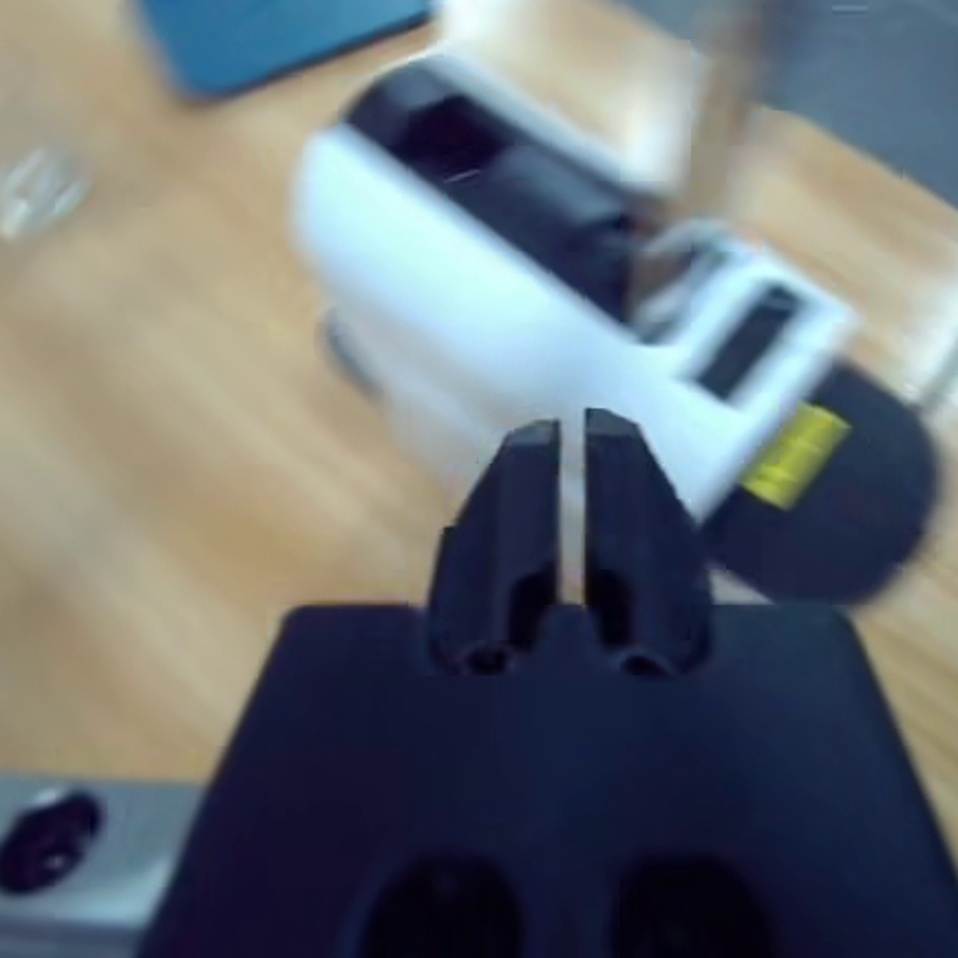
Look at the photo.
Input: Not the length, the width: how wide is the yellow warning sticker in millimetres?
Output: My estimate is 19 mm.
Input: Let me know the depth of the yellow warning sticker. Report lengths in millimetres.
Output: I'd say 250 mm.
